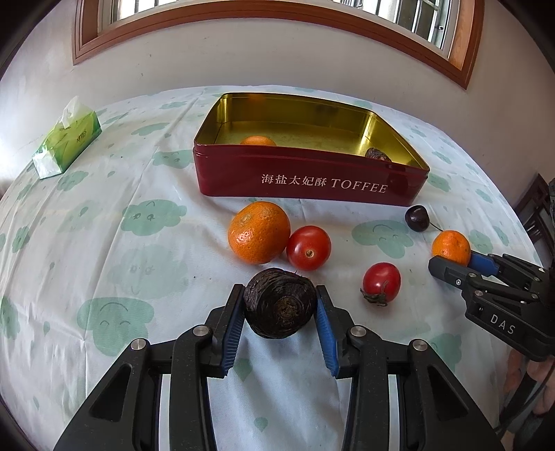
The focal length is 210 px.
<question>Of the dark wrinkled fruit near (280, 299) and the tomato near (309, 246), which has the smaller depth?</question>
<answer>the dark wrinkled fruit</answer>
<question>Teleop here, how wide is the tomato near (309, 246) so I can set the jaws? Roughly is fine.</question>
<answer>1 inch</answer>
